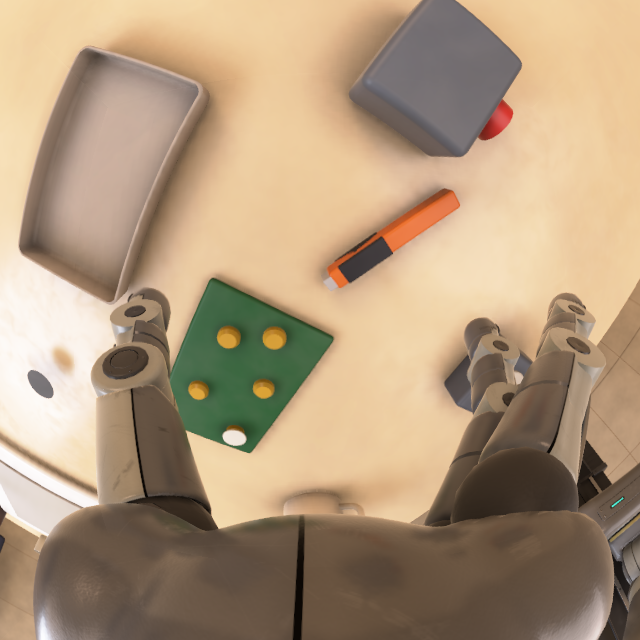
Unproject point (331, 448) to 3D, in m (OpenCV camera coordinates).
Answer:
(0.015, 0.169, 0.389)

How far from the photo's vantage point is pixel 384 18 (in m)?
0.17

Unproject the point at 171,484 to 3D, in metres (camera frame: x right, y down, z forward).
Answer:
(-0.035, 0.039, 0.062)

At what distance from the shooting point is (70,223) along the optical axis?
0.22 meters

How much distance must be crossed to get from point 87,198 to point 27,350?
0.757 ft

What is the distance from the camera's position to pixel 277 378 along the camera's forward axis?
0.32 meters

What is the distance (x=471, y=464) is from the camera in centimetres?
7.6

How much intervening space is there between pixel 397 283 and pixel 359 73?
19.1 cm

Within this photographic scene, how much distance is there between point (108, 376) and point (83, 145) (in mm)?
242

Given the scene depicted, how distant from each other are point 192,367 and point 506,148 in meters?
0.38

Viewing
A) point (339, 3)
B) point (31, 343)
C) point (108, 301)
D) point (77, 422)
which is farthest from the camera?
point (77, 422)

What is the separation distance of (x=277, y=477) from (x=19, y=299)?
0.42 metres

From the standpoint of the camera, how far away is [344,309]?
294 millimetres

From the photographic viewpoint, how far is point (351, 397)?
1.142ft

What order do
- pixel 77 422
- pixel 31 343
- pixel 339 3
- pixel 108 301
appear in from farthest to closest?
pixel 77 422 → pixel 31 343 → pixel 108 301 → pixel 339 3

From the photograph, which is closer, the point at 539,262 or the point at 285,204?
the point at 285,204

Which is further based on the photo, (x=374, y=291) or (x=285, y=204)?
(x=374, y=291)

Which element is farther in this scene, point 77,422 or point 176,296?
point 77,422

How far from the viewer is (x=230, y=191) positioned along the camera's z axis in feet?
0.77

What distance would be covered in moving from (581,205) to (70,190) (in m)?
0.53

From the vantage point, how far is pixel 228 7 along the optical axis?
15.5cm

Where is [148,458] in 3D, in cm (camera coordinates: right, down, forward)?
(-4.2, 3.4, 6.5)

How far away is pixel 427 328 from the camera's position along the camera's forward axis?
0.31m
